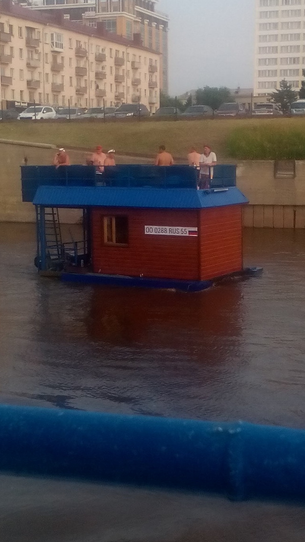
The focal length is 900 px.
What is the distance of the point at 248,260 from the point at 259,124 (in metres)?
16.5

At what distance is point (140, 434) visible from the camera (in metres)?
1.36

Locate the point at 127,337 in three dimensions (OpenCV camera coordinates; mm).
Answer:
(-404, 1085, 14667)

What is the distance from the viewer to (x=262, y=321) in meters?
16.1

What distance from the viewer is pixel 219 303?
59.7ft

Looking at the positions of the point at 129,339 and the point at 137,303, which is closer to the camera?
the point at 129,339

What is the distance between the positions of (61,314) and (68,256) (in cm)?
542

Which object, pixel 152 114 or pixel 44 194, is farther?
pixel 152 114

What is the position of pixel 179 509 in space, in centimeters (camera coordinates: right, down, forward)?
(20, 184, 682)

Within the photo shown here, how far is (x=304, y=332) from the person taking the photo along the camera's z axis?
596 inches

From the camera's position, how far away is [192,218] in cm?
1903

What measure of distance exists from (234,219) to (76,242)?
3992 millimetres

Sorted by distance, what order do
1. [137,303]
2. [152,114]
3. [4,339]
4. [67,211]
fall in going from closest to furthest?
[4,339]
[137,303]
[67,211]
[152,114]

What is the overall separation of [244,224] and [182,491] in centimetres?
3490

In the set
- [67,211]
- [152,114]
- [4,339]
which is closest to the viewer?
[4,339]

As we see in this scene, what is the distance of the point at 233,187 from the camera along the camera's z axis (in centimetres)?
2019

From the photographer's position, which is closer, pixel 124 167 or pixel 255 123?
pixel 124 167

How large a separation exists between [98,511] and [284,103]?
65009 mm

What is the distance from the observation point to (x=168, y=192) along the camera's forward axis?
18.9m

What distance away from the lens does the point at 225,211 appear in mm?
20042

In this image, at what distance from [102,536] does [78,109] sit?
56.6m

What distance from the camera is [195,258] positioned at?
19345mm

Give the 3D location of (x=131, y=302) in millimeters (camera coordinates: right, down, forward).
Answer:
(-426, 653, 18287)
